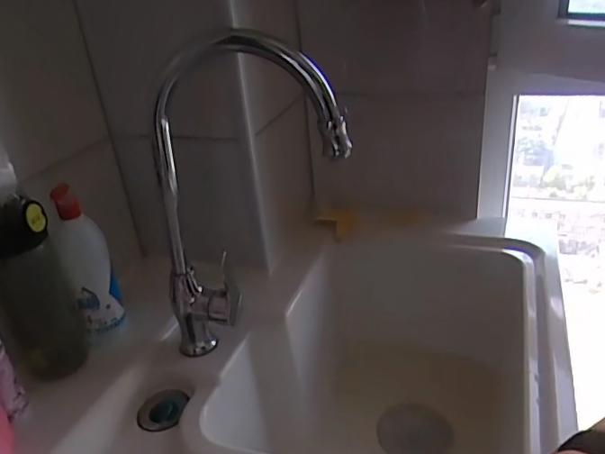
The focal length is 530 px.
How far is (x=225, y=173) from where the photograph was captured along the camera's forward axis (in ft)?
2.515

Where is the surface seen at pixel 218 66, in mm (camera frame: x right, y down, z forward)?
(-105, -200, 656)

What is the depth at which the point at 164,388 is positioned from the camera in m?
0.665

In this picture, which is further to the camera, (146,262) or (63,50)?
(146,262)

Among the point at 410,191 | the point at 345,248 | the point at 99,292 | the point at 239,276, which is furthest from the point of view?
the point at 410,191

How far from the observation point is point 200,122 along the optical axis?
72.0 cm

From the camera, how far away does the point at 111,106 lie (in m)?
0.760

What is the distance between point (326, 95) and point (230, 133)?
24.9cm

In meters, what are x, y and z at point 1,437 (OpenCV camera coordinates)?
(-0.300, 0.210, 0.527)

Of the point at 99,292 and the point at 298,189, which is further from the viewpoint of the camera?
the point at 298,189

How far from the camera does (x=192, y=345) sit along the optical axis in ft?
2.209

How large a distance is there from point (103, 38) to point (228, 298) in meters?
0.390

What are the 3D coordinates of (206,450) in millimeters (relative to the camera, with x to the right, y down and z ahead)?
(-103, 239, 564)

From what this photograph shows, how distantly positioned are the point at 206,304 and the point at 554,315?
1.952ft

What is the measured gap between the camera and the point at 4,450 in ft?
1.729

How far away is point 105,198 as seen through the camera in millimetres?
807

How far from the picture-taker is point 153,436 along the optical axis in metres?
0.613

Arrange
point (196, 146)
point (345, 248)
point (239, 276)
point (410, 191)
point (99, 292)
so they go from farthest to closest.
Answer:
point (410, 191)
point (345, 248)
point (239, 276)
point (196, 146)
point (99, 292)

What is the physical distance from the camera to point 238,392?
740mm

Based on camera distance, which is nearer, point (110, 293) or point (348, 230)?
point (110, 293)

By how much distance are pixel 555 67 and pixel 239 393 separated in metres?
0.680

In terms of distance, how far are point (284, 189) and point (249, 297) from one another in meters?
0.185

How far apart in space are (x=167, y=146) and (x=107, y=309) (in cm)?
23.8
